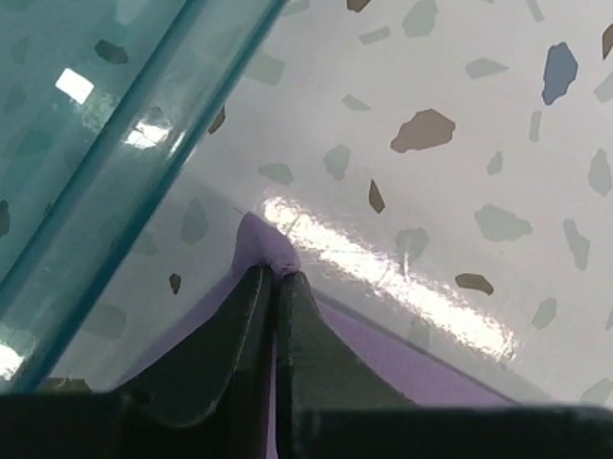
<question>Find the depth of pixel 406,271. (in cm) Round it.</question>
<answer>19 centimetres.</answer>
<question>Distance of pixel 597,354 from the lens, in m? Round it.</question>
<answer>0.21 metres.</answer>
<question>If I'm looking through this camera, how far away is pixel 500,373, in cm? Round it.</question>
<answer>20 centimetres.</answer>
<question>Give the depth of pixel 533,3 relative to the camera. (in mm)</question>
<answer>192 millimetres.</answer>
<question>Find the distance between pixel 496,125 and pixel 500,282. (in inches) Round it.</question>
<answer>2 inches.</answer>
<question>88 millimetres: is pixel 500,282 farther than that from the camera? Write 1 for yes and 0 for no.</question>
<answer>1</answer>
